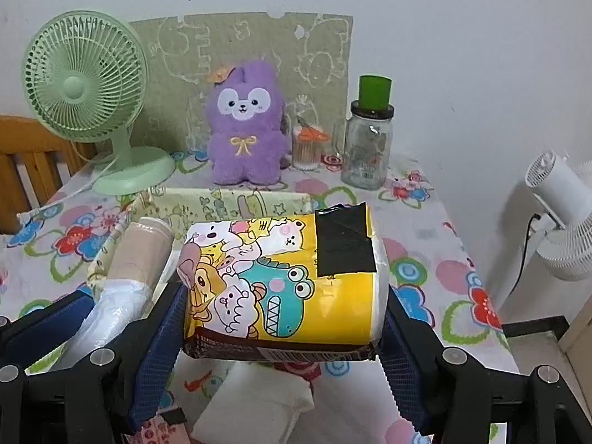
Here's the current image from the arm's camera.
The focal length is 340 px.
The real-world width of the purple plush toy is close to 12.2 cm.
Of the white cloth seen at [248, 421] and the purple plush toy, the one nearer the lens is the white cloth.
